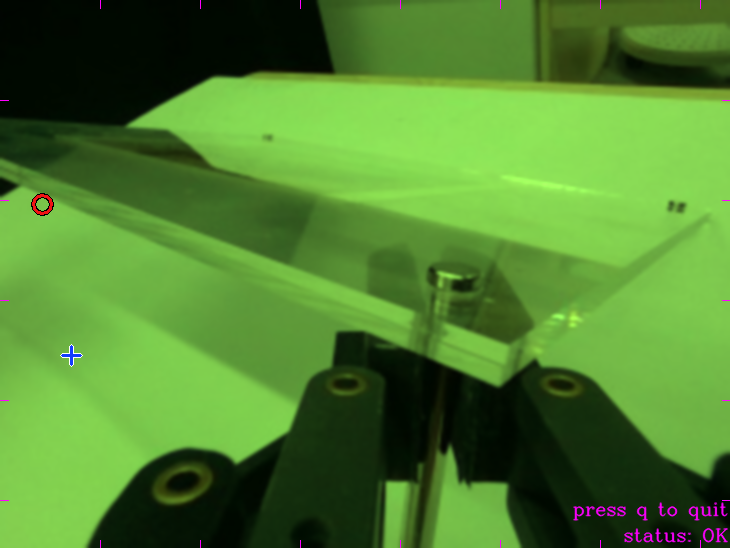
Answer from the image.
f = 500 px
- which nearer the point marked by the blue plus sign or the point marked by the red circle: The point marked by the blue plus sign.
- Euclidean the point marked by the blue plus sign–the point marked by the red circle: 243 mm.
